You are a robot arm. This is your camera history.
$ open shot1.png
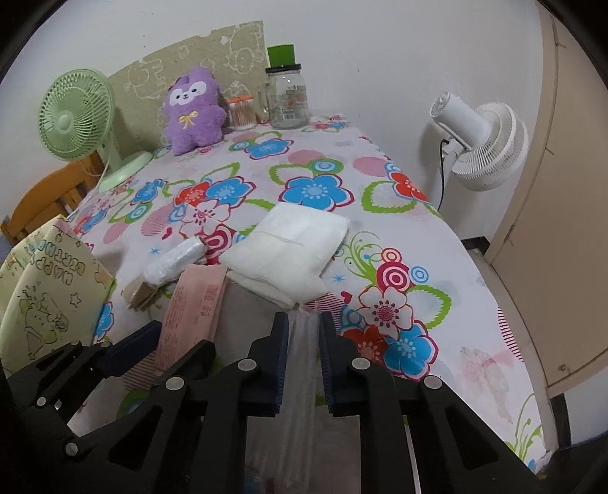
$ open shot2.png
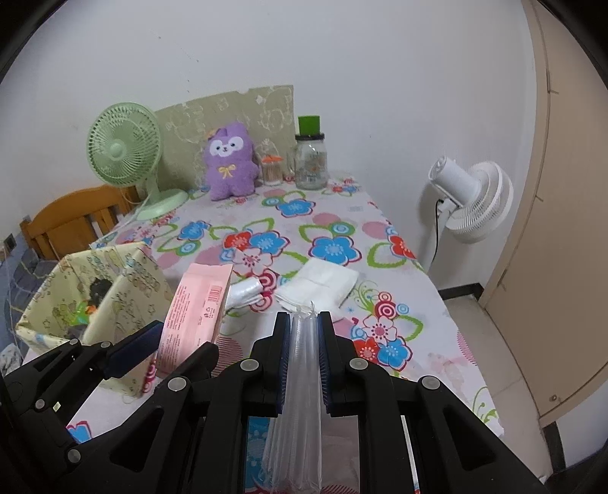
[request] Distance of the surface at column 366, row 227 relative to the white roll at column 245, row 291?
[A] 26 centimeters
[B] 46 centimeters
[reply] A
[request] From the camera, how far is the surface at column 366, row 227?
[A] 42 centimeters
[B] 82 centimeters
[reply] A
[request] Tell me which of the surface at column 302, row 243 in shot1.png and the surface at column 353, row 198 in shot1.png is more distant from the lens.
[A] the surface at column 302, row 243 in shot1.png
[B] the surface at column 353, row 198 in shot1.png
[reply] B
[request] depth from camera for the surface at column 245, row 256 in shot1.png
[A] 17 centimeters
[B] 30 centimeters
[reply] A
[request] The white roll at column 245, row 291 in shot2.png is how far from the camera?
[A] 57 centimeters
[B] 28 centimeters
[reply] B
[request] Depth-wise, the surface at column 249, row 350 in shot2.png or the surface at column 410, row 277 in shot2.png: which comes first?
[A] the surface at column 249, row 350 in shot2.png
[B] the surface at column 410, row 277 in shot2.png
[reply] A
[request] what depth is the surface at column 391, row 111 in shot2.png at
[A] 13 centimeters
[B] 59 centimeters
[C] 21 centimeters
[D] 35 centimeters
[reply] B
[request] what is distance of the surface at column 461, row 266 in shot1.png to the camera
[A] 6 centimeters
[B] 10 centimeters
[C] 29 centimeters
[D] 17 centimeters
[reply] D
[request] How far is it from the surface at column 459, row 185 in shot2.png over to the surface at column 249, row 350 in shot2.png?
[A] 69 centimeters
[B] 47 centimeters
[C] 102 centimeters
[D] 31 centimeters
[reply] A
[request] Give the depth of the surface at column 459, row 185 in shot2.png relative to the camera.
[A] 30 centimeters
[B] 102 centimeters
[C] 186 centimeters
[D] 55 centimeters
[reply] D
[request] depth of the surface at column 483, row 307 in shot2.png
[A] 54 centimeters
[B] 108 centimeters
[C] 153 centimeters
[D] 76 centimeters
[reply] B
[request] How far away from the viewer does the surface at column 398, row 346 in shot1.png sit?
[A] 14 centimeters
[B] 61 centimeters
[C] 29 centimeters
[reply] A
